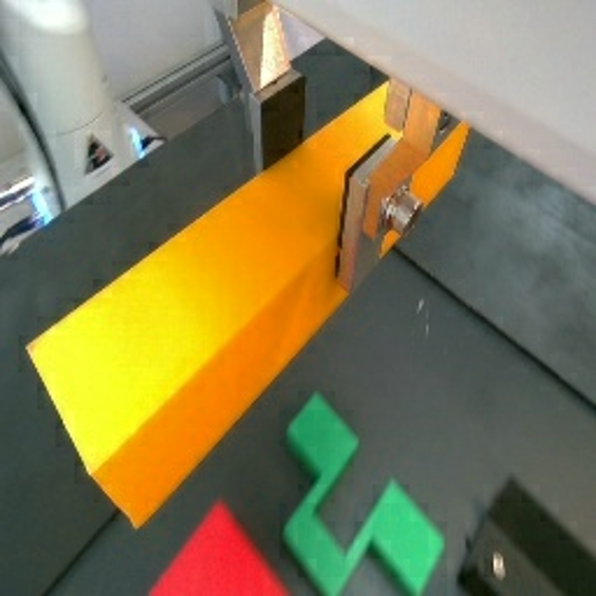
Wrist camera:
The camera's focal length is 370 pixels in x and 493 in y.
### Determine whether the spot at pixel column 338, row 71 is positioned farther from the camera than the spot at pixel column 531, row 399.
Yes

### Could you estimate how far the spot at pixel column 310, row 455 is from the camera?
366mm

### Is the spot at pixel column 220, row 115 at less than 200mm from the camera?
No

### Compare the depth of the spot at pixel column 29, row 91 and the spot at pixel column 117, row 289; which is closer to the camera?
The spot at pixel column 117, row 289

### Depth to the spot at pixel column 240, row 150, please.
432mm

### How much distance lies between the spot at pixel column 310, row 455 and the spot at pixel column 338, row 71, point to point?
473mm

### Estimate the real-world distance between the spot at pixel column 117, row 289 and the spot at pixel column 29, row 91.
382mm

